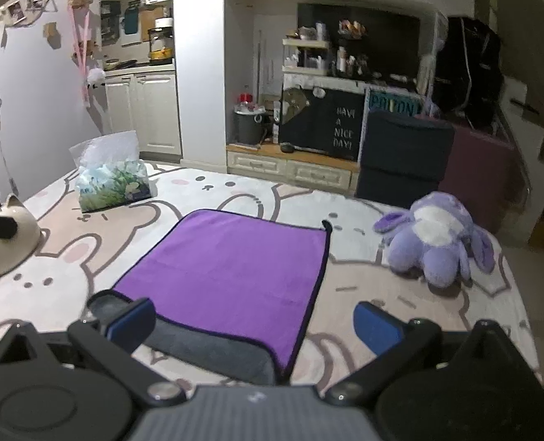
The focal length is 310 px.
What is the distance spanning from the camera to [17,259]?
1.492 ft

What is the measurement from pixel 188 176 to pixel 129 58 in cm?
282.7

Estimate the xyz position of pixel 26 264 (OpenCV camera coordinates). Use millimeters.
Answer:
(-485, 82, 464)

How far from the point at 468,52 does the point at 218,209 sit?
1861 millimetres

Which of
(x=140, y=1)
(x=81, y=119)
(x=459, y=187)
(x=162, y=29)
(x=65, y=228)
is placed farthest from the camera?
(x=140, y=1)

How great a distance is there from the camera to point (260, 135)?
7.887 feet

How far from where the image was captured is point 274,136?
245.0cm

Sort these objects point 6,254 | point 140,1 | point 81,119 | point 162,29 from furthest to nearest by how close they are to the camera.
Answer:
point 140,1, point 162,29, point 81,119, point 6,254

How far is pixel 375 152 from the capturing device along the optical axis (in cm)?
121.8

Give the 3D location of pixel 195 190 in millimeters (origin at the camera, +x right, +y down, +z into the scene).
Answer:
(-183, -74, 721)

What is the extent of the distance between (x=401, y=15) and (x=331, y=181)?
1458 mm

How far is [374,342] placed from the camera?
112 millimetres

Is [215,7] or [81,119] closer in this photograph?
[81,119]

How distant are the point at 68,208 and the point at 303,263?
573 mm

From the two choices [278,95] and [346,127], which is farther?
[278,95]

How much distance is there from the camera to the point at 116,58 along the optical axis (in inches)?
108.07

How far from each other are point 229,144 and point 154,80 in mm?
883

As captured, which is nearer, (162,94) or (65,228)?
(65,228)

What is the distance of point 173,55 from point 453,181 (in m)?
2.29

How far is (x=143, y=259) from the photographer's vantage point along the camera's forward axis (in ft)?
1.64

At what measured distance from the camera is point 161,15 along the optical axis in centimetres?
232.5

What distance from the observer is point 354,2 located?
1.83m

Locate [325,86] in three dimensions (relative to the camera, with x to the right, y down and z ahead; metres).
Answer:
(0.386, -0.944, 2.012)
